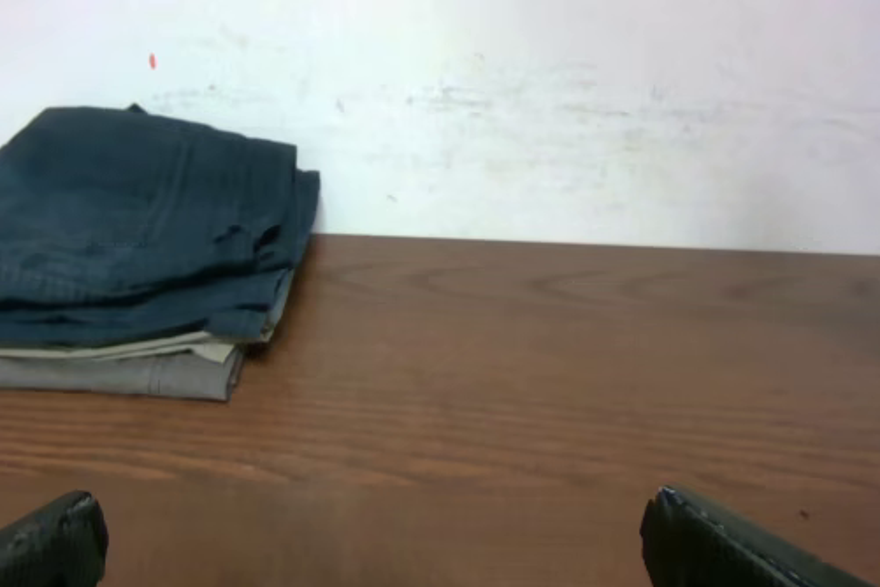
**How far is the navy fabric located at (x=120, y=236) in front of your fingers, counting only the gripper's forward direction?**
Around 12.5 inches.

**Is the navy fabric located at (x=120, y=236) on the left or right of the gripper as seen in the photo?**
Left.

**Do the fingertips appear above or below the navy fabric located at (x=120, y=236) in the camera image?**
Below.

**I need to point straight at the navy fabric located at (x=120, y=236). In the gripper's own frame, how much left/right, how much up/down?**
Left by 7.2 inches and down by 2.1 inches.

